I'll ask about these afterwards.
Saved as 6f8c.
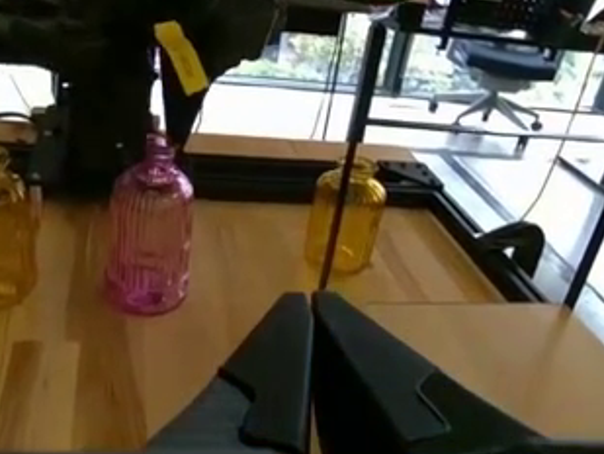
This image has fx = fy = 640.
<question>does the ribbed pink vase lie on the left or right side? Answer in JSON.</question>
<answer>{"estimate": "left"}</answer>
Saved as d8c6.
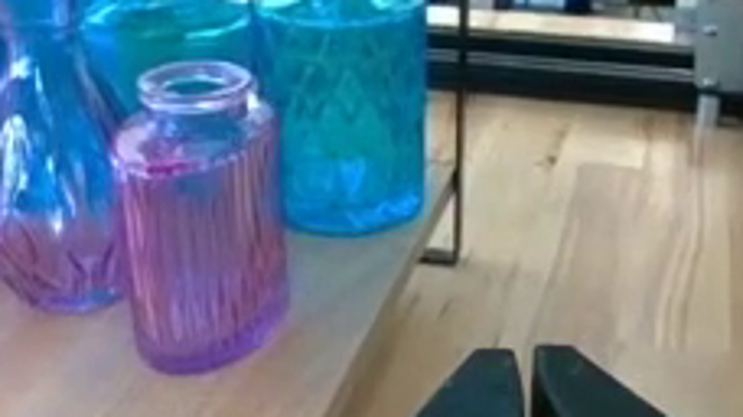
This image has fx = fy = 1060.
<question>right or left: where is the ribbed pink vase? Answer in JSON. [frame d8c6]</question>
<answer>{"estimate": "left"}</answer>
